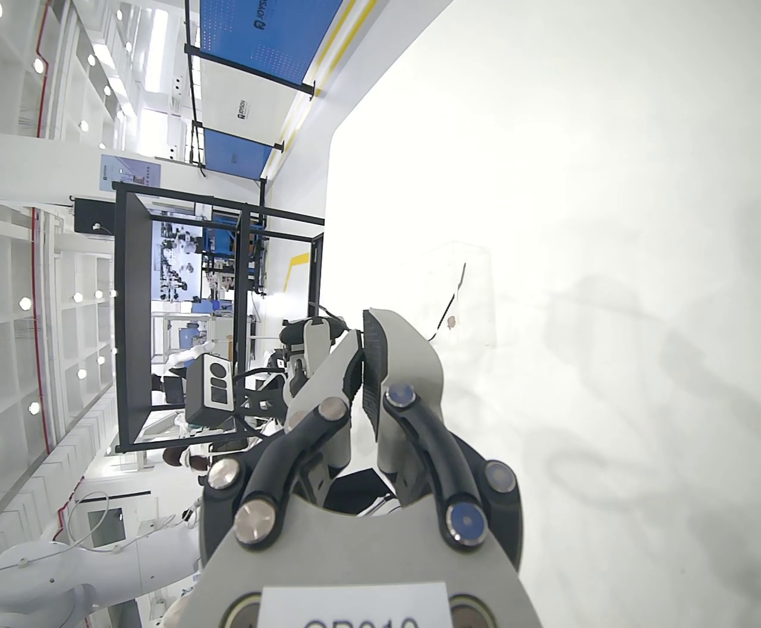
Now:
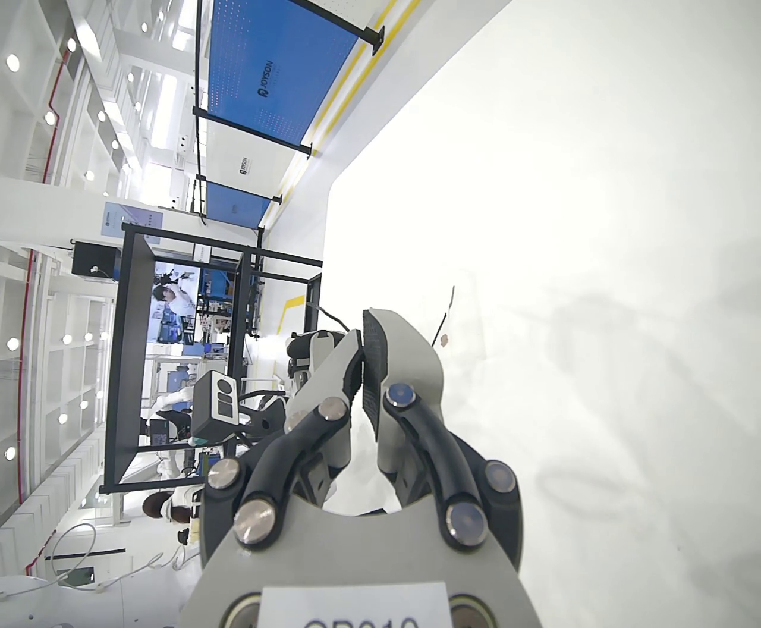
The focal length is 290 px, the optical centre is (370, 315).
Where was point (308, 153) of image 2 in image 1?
[310, 93]
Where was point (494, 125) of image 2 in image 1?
[523, 68]
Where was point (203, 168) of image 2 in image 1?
[199, 112]
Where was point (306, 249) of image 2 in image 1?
[309, 204]
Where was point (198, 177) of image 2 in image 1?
[195, 124]
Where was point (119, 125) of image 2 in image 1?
[111, 69]
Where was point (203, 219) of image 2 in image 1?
[202, 170]
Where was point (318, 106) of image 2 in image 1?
[321, 40]
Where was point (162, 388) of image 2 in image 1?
[174, 344]
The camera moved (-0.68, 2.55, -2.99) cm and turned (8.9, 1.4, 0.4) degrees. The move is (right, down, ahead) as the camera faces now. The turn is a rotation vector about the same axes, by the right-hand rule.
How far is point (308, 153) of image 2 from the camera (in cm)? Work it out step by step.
Match in image 1: (310, 93)
Lens distortion: too large to triangulate
Depth ≈ 335.0 cm
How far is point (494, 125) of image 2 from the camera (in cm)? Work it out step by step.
Match in image 1: (523, 68)
Lens distortion: too large to triangulate
Depth ≈ 29.1 cm
